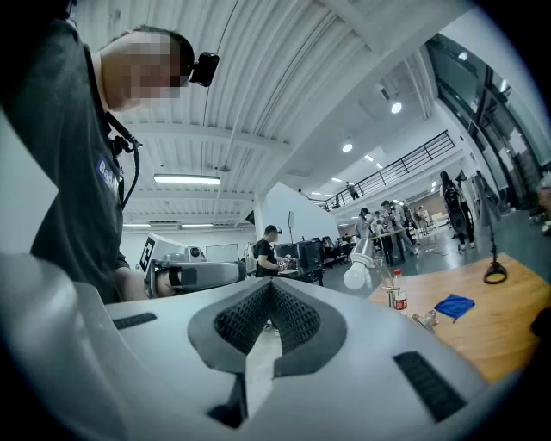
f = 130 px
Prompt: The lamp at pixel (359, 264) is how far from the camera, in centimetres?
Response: Around 26.2 centimetres.

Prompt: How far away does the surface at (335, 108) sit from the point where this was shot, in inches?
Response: Around 47.6 inches.

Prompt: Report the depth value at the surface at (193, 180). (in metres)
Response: Around 1.875 metres.

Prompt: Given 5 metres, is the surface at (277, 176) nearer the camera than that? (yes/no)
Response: Yes.

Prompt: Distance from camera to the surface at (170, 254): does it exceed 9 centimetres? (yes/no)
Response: Yes.

